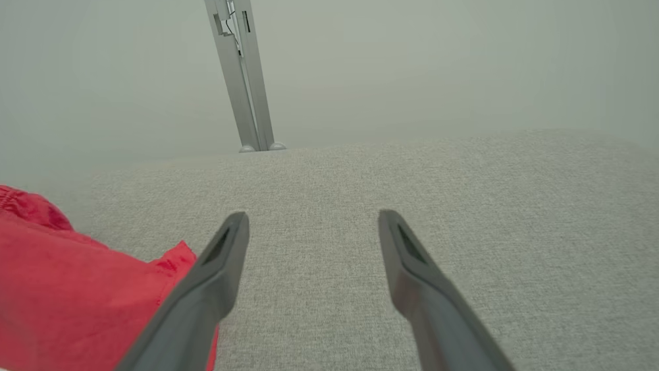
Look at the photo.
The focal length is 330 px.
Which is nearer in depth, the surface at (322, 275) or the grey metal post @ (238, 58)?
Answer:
the surface at (322, 275)
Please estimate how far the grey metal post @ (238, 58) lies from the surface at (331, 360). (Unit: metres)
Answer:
0.58 metres
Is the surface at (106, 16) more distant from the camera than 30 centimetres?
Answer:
yes
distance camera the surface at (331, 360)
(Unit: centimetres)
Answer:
18 centimetres
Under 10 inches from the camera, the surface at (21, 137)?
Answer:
no
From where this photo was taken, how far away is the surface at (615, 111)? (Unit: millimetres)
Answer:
682 millimetres
